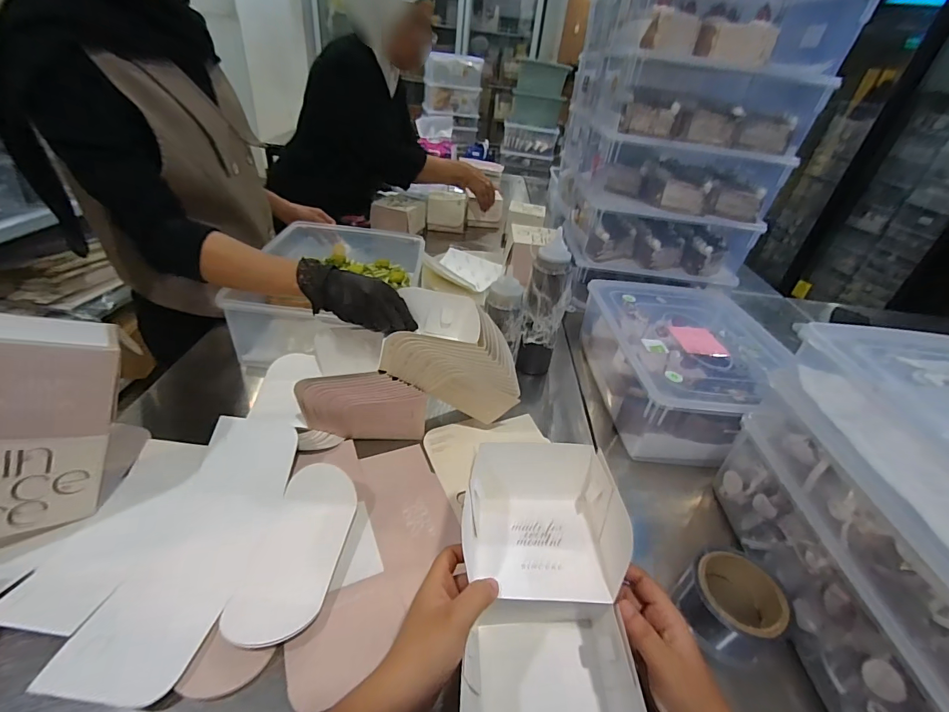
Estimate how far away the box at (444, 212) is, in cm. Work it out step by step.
Edges: (447, 191), (447, 233)
Real span ≈ 13.0 cm
Span in the image = 233 − 191 = 42 px
Focal length ≈ 420 px
Distance = focal length × real span / span in the image = 420 × 13.0 / 42 = 130.0 cm
